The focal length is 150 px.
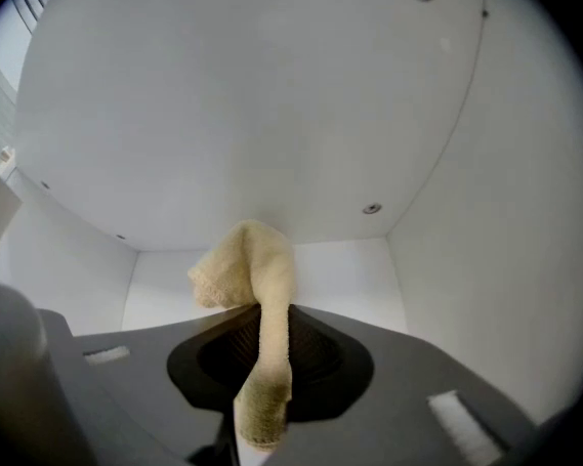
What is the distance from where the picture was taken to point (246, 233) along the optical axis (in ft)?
0.349

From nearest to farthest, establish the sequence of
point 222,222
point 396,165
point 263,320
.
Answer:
point 396,165 < point 263,320 < point 222,222

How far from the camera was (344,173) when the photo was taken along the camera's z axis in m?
0.081

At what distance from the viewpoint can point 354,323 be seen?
0.072 metres

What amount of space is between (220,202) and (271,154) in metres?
0.053

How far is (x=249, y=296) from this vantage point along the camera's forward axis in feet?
0.327

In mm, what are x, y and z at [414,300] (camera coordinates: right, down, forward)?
(105, 56, 108)

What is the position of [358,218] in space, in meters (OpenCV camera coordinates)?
(0.054, -0.011, 0.121)

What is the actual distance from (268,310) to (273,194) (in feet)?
0.250

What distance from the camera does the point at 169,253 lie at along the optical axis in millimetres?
188

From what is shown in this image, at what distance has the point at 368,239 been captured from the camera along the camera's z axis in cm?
15.5

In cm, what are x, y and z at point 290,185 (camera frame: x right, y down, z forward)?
(0.0, -2.8, 8.9)

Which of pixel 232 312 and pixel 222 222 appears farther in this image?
pixel 222 222

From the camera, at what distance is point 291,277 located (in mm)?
107

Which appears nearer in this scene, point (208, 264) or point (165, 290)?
point (208, 264)

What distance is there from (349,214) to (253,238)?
0.074m

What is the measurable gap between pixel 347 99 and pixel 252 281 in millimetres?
110

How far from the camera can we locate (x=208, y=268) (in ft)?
0.306

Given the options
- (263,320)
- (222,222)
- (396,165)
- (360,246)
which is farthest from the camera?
(360,246)

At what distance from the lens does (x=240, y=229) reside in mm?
106

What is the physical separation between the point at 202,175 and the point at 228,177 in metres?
0.016

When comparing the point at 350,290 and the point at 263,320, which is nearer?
the point at 263,320
